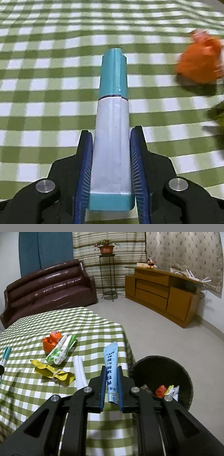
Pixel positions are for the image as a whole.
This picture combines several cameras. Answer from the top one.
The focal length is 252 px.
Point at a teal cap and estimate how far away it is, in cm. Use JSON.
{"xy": [113, 74], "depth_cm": 14.1}
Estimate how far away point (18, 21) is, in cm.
29.8
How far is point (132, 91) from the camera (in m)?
0.217
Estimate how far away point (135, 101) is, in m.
0.209
